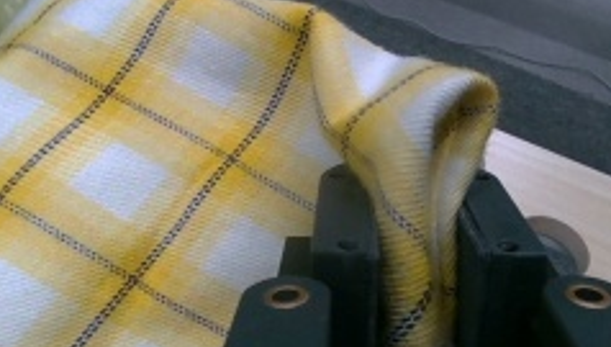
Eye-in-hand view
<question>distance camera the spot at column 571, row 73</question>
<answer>approx. 157.9 centimetres</answer>
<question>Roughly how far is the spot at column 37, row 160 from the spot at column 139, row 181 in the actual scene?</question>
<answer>approx. 1.6 centimetres</answer>
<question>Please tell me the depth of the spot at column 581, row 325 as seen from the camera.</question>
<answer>approx. 6.1 centimetres</answer>
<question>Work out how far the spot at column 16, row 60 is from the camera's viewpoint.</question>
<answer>approx. 9.8 centimetres</answer>
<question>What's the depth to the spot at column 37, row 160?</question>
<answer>approx. 9.1 centimetres</answer>
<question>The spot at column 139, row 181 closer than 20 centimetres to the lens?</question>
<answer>yes</answer>
